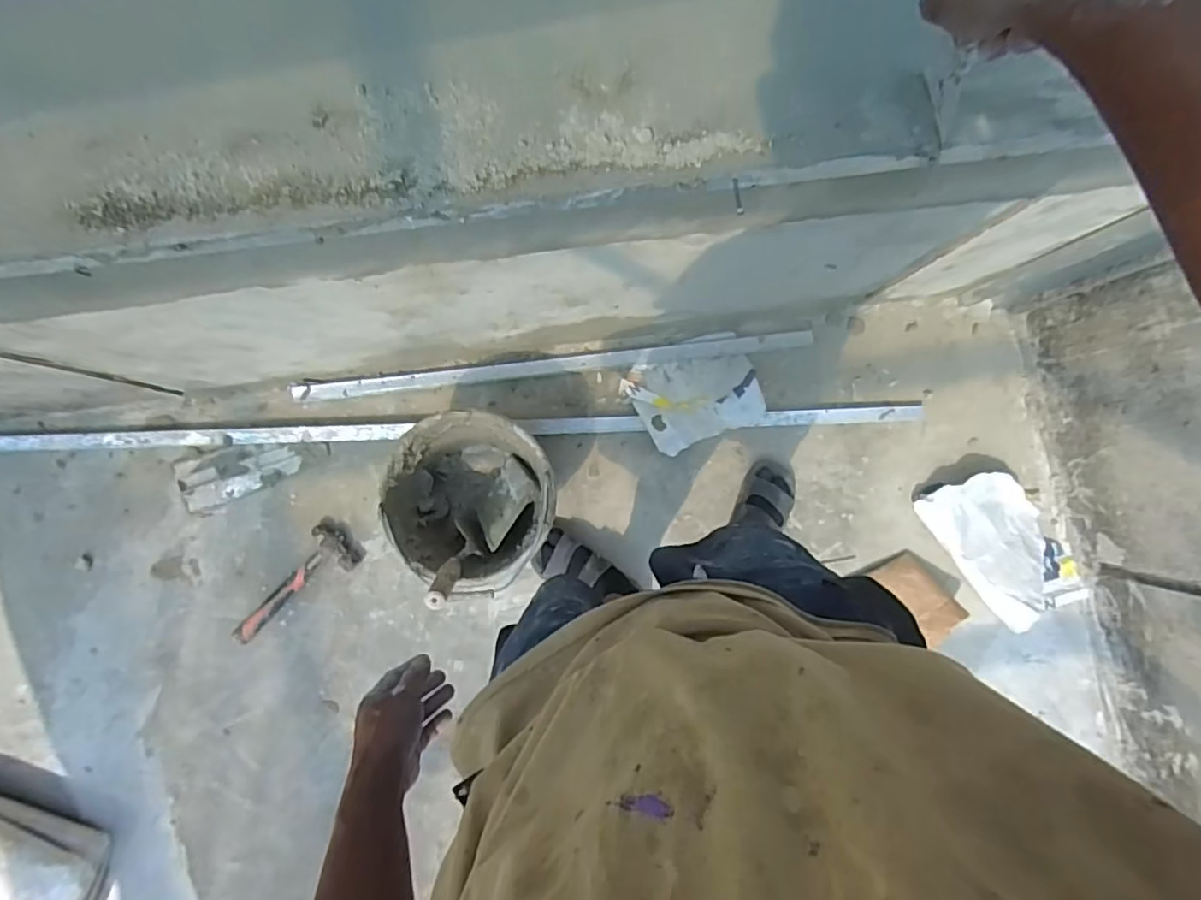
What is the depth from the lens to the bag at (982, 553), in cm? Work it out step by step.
Opposite edges: (938, 487), (1038, 620)
Real size parallel to the image plane ~ 34.0 cm
Apparent size = sqrt((1038 - 938)**2 + (620 - 487)**2) = 166 px
Focal length ~ 620 px
Depth = focal length * real size / apparent size = 620 * 34.0 / 166 = 127.0 cm
